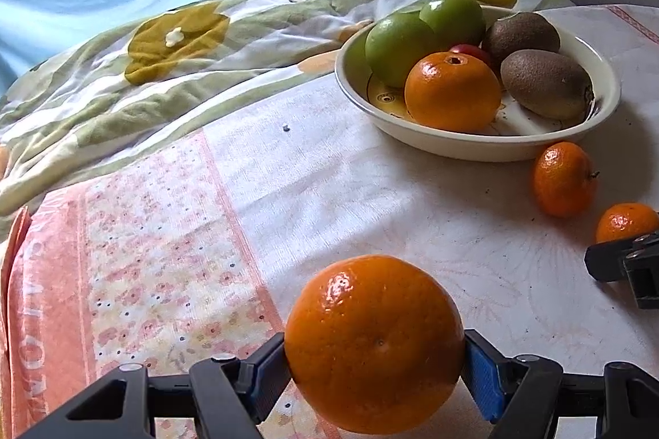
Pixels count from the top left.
open gripper how much for the large orange located at [375, 351] (cm)? Digits only.
5.5
I'd like the distance from the camera to the green apple located at [400, 39]. Give it in cm. Digits only.
26.6
What distance separates the green apple located at [400, 39] from the bowl located at [514, 142] (cm)? Digits only.
11.8
In this picture, how far from the camera is the large orange located at [375, 351] (cm)? Digits only.
11.7
